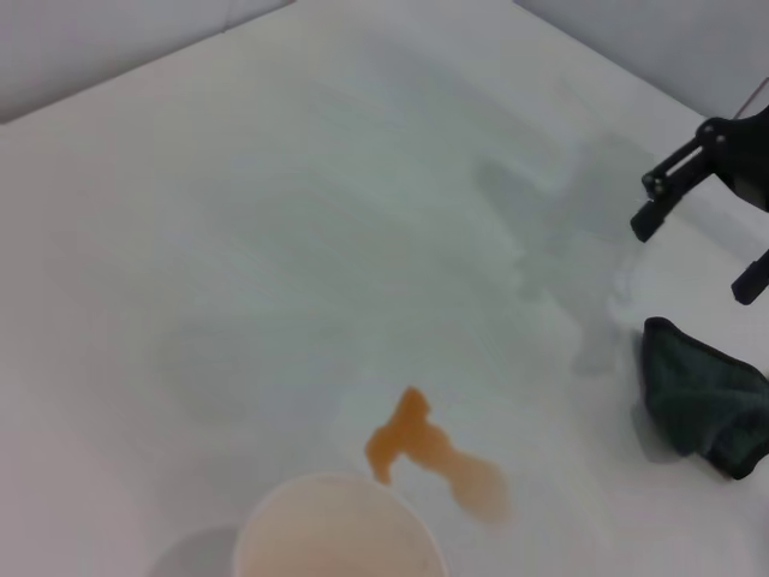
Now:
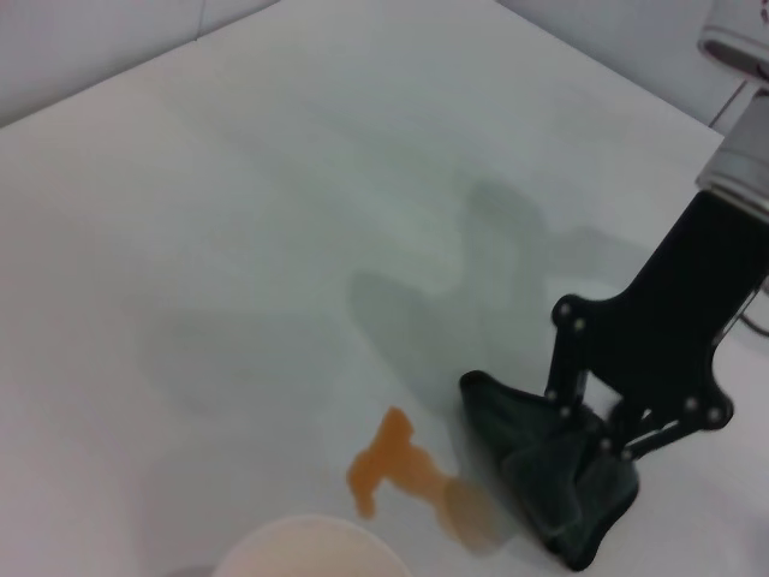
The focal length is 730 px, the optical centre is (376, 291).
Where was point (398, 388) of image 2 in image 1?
[415, 369]
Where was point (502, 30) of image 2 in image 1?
[520, 32]
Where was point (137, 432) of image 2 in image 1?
[166, 400]
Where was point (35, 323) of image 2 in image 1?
[69, 296]
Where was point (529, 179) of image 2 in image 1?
[544, 175]
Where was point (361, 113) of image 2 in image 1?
[381, 108]
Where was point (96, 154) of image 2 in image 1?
[127, 139]
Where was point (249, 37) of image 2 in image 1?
[273, 33]
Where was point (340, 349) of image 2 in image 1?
[360, 330]
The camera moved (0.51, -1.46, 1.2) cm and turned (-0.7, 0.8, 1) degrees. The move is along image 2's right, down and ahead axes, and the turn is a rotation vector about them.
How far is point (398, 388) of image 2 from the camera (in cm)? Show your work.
Match in image 1: (415, 369)
Lens distortion: small
With the camera's turn undone = (415, 369) rotated by (0.7, -0.8, -1) degrees = (406, 359)
Shift in y = 359 - 388 = -29 px
Pixels from centre = 359 - 291 = 68 px
Depth = (focal length × move down - pixels from centre × move ahead) / shift = (730 × (-1.46) - 68 × 1.2) / (-29) = (-1065.8 - 81.6) / (-29) = -1147.4 / (-29) = 39.6 cm
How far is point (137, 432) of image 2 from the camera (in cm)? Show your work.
Match in image 1: (166, 400)
Lens distortion: small
With the camera's turn undone = (166, 400) rotated by (0.7, -0.8, -1) degrees = (157, 395)
Shift in y = 395 - 432 = -37 px
Pixels from centre = 395 - 291 = 104 px
Depth = (focal length × move down - pixels from centre × move ahead) / shift = (730 × (-1.46) - 104 × 1.2) / (-37) = (-1065.8 - 124.8) / (-37) = -1190.6 / (-37) = 32.2 cm
